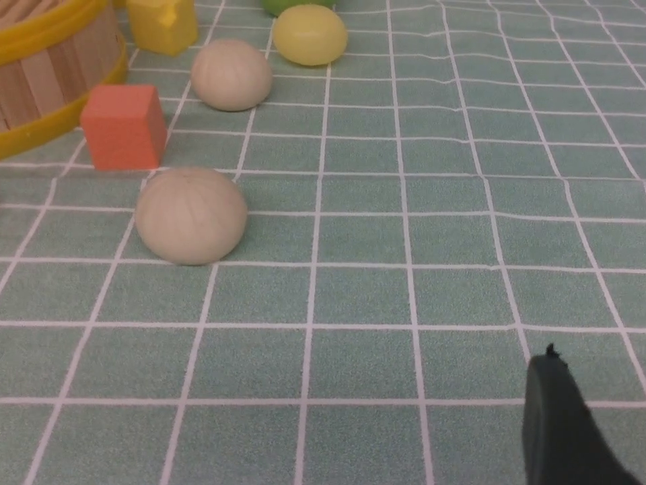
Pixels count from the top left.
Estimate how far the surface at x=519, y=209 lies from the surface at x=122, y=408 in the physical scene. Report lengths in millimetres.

221mm

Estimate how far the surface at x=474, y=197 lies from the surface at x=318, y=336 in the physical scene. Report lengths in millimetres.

131mm

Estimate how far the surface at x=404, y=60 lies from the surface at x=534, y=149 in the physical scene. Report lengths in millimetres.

139mm

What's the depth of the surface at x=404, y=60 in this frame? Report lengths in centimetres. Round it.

46cm

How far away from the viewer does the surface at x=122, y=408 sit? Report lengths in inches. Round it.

10in

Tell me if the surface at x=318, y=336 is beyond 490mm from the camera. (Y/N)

N

